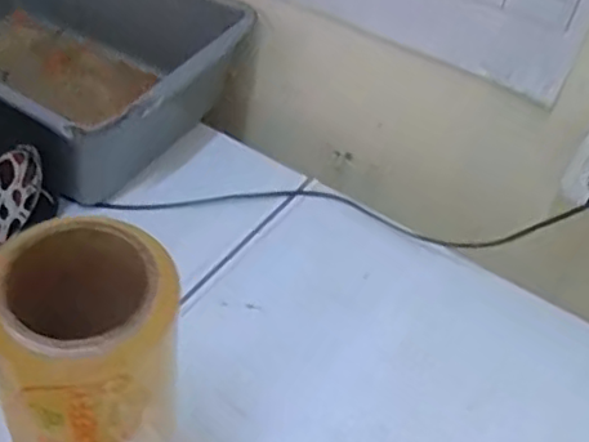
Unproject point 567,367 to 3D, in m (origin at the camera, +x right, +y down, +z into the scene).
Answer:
(0.255, 0.140, 0.773)

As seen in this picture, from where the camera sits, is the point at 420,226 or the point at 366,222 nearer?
the point at 366,222

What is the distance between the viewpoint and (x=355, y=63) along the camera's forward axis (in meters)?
0.922

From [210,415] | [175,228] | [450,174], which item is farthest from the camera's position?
[450,174]

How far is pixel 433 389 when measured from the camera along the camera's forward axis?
29.03 inches

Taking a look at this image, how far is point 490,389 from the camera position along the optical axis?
745 millimetres

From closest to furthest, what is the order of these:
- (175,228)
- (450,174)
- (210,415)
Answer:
1. (210,415)
2. (175,228)
3. (450,174)

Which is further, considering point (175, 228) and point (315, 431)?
point (175, 228)

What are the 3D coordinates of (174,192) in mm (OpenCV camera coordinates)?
(-144, -34, 856)

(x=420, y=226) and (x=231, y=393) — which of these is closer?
(x=231, y=393)

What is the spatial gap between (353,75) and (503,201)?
0.237 meters

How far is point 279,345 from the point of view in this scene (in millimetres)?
744

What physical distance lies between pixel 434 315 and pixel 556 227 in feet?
0.661

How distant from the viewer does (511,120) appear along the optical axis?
918 millimetres

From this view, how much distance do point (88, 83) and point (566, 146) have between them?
0.592 meters

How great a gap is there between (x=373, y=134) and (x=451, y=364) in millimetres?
323

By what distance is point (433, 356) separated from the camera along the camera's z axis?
763 millimetres

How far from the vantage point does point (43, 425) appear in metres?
0.382

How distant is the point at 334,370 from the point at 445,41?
0.374 metres

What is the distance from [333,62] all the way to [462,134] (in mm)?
179

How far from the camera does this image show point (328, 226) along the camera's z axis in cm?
86.9

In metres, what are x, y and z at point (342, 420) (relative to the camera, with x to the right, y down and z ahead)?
(0.039, 0.183, 0.698)

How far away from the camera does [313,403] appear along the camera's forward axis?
0.703 m
